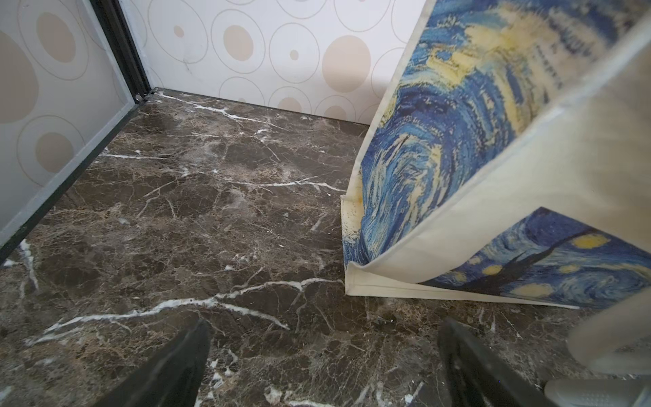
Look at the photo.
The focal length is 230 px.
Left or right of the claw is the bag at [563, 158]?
right
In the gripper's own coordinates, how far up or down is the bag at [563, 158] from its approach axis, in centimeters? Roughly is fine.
6 cm up
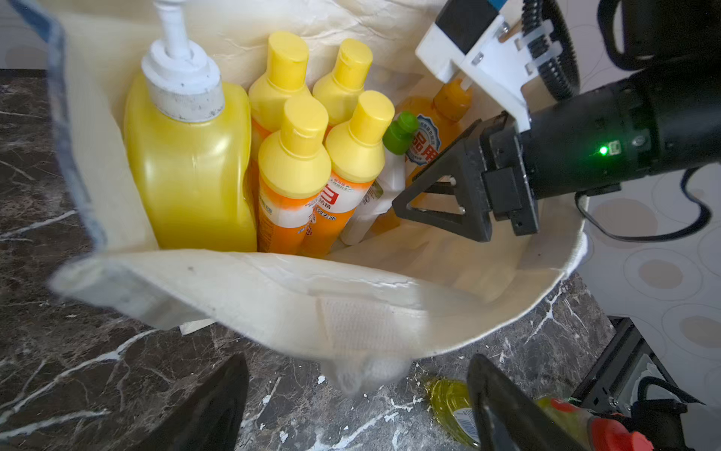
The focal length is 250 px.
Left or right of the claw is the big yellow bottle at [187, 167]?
left
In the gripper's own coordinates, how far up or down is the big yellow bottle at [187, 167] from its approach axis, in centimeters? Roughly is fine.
5 cm up
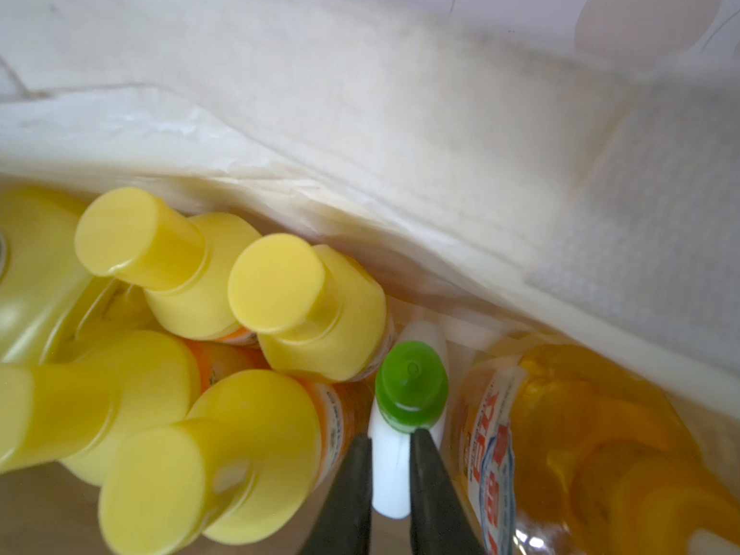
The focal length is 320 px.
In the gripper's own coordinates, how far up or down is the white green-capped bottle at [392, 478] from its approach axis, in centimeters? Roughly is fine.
5 cm down
